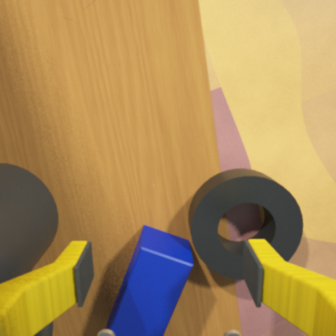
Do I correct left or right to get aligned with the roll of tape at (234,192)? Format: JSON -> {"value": "right"}
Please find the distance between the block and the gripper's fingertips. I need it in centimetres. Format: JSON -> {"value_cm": 3.4}
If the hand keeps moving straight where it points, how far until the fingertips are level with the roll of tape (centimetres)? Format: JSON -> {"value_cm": 3.3}
